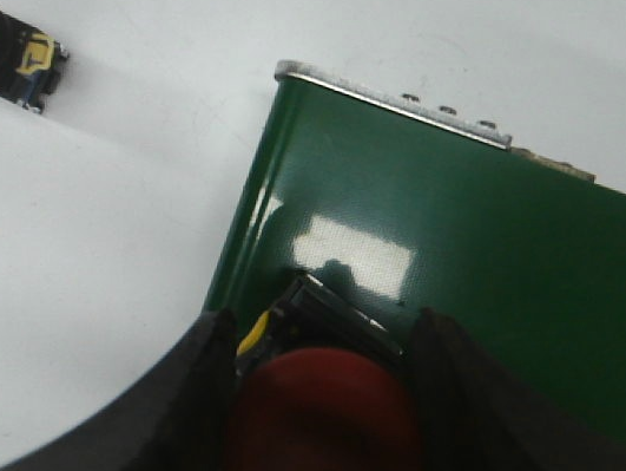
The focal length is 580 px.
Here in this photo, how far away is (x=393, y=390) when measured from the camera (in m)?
0.11

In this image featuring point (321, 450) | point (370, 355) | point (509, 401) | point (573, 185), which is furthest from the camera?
point (573, 185)

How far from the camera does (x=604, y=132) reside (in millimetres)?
268

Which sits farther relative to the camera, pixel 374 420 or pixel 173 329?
pixel 173 329

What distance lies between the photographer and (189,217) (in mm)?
254

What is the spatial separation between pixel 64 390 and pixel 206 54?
0.16m

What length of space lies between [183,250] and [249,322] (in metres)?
0.08

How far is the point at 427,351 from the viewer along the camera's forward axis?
0.12 meters

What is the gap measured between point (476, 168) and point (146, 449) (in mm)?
149

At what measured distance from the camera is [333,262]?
0.622 feet

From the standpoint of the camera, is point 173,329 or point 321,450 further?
point 173,329

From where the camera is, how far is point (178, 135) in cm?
25.3

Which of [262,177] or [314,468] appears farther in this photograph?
[262,177]

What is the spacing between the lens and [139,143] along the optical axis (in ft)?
0.83

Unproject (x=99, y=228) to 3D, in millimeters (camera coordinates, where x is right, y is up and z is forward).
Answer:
(-92, 3, 251)

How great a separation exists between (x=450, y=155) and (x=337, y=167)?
0.125ft

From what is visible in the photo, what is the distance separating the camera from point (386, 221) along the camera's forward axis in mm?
191

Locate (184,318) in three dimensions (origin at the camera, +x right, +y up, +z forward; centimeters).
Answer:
(-5.6, -3.6, 25.5)

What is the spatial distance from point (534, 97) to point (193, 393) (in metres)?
0.23

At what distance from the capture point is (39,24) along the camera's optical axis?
249 millimetres

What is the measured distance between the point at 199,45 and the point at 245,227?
0.11 meters

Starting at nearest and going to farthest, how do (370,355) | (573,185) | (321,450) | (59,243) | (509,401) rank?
(509,401) → (321,450) → (370,355) → (573,185) → (59,243)

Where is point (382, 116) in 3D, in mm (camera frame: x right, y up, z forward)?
(23, 39, 189)
